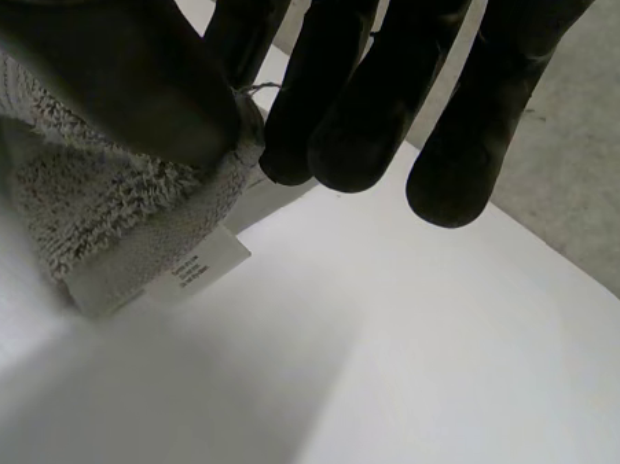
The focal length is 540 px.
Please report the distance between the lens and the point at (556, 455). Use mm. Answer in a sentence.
From the lens, the point at (556, 455) is about 302mm away.
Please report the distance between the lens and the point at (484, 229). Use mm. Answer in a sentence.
From the lens, the point at (484, 229) is about 545mm away.
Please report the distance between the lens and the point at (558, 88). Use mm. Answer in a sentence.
From the lens, the point at (558, 88) is about 608mm away.
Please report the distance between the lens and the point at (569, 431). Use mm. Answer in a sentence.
From the lens, the point at (569, 431) is about 331mm away.
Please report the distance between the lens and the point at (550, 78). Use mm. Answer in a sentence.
From the lens, the point at (550, 78) is about 607mm away.
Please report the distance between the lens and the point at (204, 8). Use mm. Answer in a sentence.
From the lens, the point at (204, 8) is about 662mm away.
